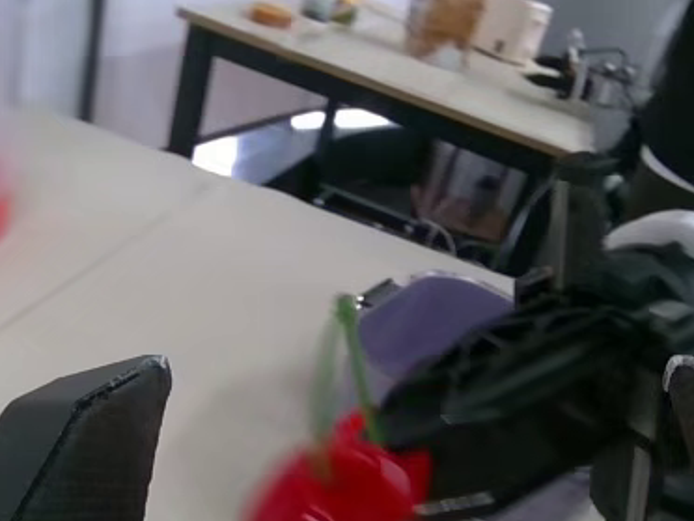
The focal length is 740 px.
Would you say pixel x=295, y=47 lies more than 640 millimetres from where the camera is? yep
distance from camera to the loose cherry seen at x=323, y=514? 122 millimetres
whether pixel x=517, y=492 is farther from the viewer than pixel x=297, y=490 yep
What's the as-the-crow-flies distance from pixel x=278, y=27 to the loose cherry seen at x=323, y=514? 1385 millimetres
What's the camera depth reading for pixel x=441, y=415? 139 millimetres
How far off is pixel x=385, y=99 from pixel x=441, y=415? 1165 millimetres
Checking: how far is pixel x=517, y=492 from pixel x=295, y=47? 1225 millimetres
